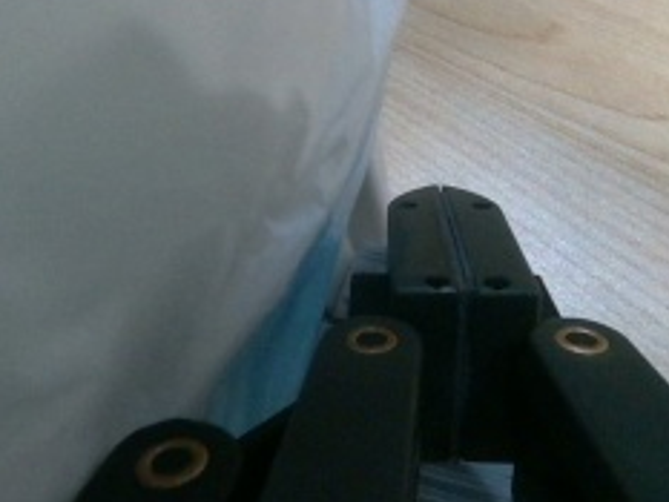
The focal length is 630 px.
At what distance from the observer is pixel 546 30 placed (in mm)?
157

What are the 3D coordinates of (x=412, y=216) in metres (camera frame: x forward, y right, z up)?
(0.097, 0.012, 0.005)

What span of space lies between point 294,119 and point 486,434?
81mm

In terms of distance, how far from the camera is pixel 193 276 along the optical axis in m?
0.113

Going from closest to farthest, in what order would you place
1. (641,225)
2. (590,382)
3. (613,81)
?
(590,382)
(641,225)
(613,81)

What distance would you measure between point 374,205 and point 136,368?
5.6 centimetres

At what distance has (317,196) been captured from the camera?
0.127 metres

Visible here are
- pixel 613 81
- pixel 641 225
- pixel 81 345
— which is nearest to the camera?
pixel 81 345

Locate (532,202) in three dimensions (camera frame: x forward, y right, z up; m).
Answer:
(0.132, 0.043, 0.011)

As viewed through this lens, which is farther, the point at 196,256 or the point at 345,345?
the point at 196,256

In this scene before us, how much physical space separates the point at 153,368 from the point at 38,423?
1.8 centimetres

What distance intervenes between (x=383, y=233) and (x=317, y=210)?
0.014m

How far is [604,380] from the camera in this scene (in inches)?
2.48

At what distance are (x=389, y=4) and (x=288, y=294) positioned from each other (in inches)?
3.94

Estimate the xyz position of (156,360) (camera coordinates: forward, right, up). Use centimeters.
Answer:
(10.6, -2.9, -1.8)

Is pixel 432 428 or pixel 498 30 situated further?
pixel 498 30

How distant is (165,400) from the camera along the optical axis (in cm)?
10.5

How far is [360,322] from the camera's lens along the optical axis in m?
0.077

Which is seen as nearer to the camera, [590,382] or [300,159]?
[590,382]

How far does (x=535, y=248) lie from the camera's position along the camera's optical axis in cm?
12.6

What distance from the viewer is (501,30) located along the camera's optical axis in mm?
162

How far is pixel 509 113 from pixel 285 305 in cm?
7.5

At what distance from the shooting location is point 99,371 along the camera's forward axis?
101 millimetres
